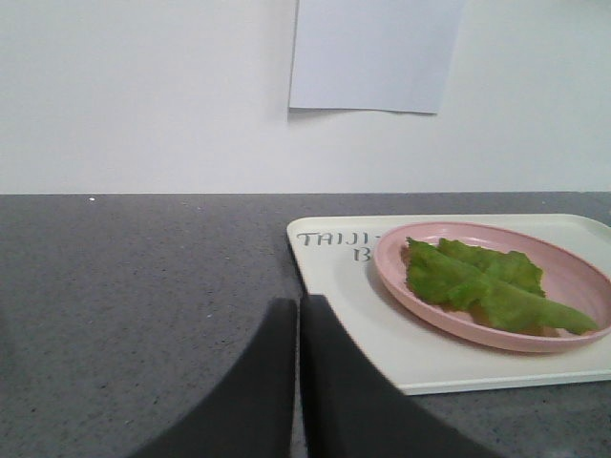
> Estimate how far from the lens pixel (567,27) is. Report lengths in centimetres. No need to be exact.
62 cm.
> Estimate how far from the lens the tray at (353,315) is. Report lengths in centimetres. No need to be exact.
38 cm.
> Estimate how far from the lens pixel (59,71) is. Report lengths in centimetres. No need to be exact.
55 cm.
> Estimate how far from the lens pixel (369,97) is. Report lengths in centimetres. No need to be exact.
62 cm.
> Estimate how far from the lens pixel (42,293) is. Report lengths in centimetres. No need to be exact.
39 cm.
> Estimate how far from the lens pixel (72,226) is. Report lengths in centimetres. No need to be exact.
51 cm.
